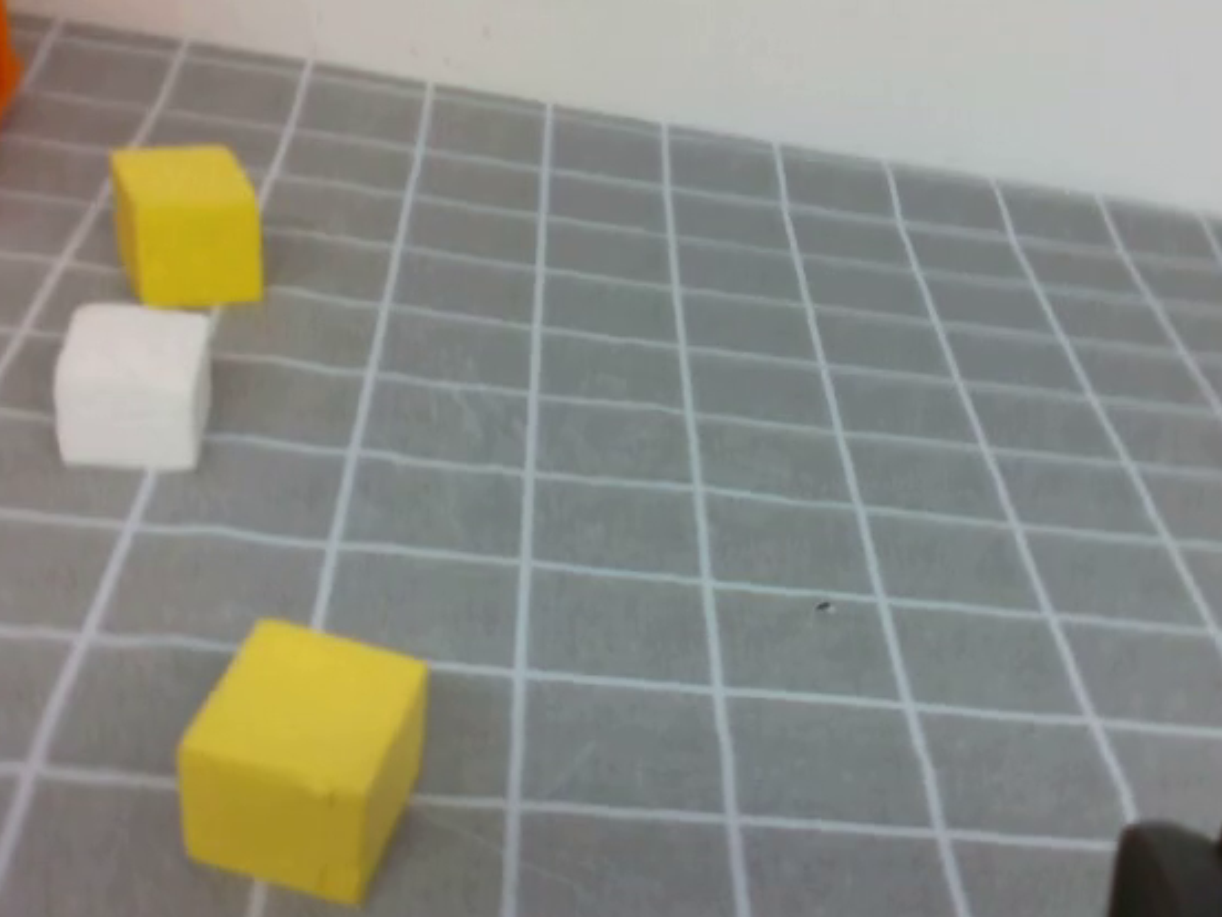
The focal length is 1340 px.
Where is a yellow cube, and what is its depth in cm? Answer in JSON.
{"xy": [297, 754], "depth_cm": 24.3}
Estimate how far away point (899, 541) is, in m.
0.38
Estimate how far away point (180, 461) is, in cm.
34.6
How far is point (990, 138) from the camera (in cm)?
59.8
